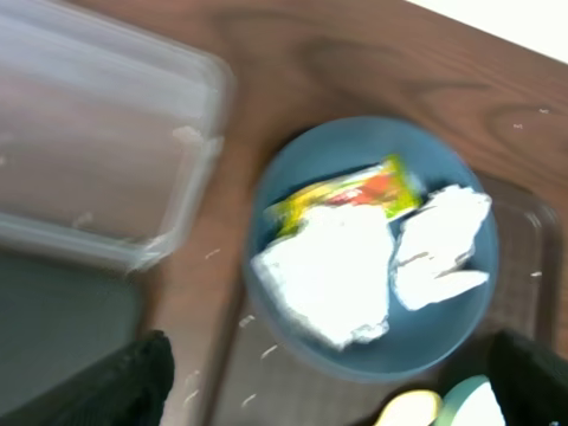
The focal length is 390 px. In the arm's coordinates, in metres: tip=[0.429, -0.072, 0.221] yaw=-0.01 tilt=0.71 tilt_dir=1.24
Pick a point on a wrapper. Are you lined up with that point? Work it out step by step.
Wrapper: at (342, 193)
Where the gripper would land if it went straight down: (251, 310)
Offset right in the image ≈ 0.070 m
Offset up in the image ≈ 0.098 m
Image right, in the arm's axes = (cos(yaw), sin(yaw)) = (cos(-0.01), sin(-0.01)) = (1.000, -0.010)
Image up, in the arm's axes = (-sin(yaw), cos(yaw)) = (0.010, 1.000)
Move = offset right × image right + offset up × image up = 0.070 × (1.000, -0.010) + 0.098 × (0.010, 1.000) = (0.071, 0.097) m
New position = tip + move = (0.429, -0.072) + (0.071, 0.097) = (0.500, 0.025) m
Distance to move = √(0.071² + 0.097²) = 0.120 m
Lined up (within 0.02 m)? 0.120 ≥ 0.02, so no
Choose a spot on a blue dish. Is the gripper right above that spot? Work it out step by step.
Blue dish: at (326, 154)
Where the gripper would land if it went straight down: (251, 310)
Offset right in the image ≈ 0.054 m
Offset up in the image ≈ 0.130 m
Image right, in the arm's axes = (cos(yaw), sin(yaw)) = (cos(-0.01), sin(-0.01)) = (1.000, -0.010)
Image up, in the arm's axes = (-sin(yaw), cos(yaw)) = (0.010, 1.000)
Move = offset right × image right + offset up × image up = 0.054 × (1.000, -0.010) + 0.130 × (0.010, 1.000) = (0.055, 0.129) m
New position = tip + move = (0.429, -0.072) + (0.055, 0.129) = (0.484, 0.057) m
Distance to move = √(0.055² + 0.129²) = 0.140 m
Lined up (within 0.02 m)? 0.140 ≥ 0.02, so no
